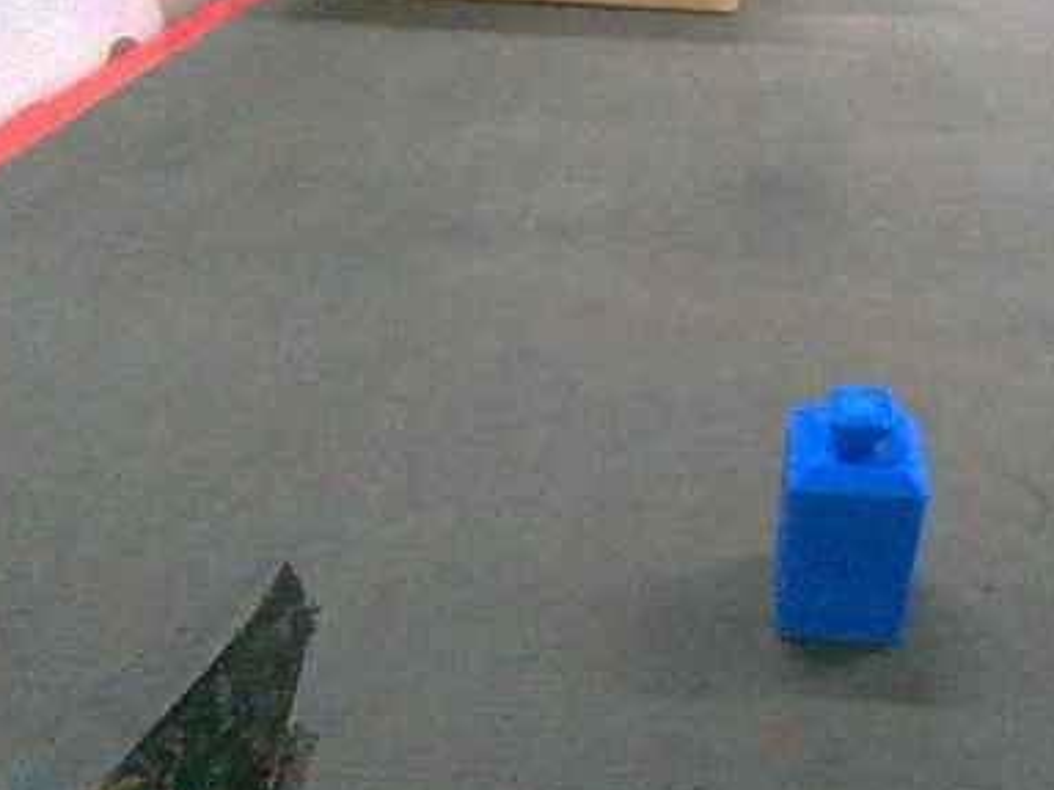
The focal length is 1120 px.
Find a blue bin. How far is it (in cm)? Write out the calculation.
Pixel: (851, 477)
Opposite edges: (783, 509), (923, 521)
Size in pixels = √((923 - 783)² + (521 - 509)²) = 141 px
Physical size ≈ 4.6 cm
Distance from the camera = focal length × physical size / size in pixels = 1120 × 4.6 / 141 = 36.5 cm
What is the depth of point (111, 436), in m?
0.490
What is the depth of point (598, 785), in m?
0.345
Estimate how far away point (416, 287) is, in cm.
62.0
